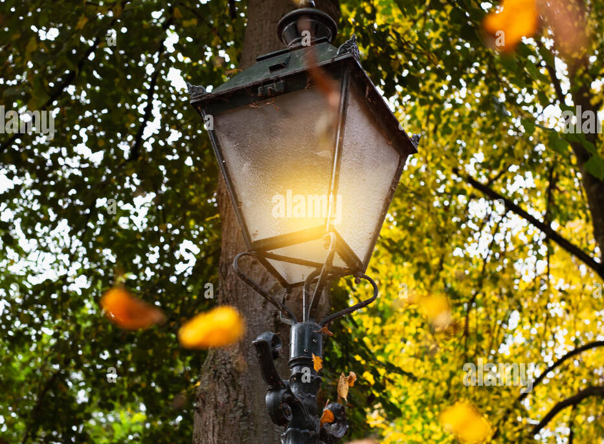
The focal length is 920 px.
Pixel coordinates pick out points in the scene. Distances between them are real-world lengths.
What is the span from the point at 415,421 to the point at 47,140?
8.74 meters

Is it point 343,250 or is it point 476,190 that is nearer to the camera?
point 343,250

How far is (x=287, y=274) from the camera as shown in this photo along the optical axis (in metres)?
3.34

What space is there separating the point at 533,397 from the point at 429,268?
2532 millimetres

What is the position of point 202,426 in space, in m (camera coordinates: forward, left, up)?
(4.63, 0.50, -1.03)

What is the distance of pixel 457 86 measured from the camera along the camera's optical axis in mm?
7349

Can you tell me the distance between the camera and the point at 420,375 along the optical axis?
1241cm

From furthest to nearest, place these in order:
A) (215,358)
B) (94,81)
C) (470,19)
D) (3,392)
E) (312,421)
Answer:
(3,392), (94,81), (470,19), (215,358), (312,421)

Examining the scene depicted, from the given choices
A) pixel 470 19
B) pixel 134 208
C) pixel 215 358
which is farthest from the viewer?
pixel 134 208

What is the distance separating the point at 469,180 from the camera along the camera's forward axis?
441 inches

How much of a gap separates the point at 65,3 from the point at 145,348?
3454 mm

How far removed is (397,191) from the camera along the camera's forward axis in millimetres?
10174

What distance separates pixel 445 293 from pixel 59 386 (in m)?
4.74

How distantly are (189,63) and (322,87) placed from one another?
6.16 metres

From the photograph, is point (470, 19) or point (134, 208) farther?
point (134, 208)

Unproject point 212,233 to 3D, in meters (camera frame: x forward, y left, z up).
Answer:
(8.42, 0.82, -0.11)

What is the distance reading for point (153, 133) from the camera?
8867mm

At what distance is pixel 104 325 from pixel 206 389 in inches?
175

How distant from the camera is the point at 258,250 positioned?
3.18 m

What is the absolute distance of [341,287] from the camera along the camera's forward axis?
7783mm

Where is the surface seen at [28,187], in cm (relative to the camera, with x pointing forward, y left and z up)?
(962, 285, 36)

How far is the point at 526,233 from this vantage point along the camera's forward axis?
11578 millimetres

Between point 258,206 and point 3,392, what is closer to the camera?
point 258,206
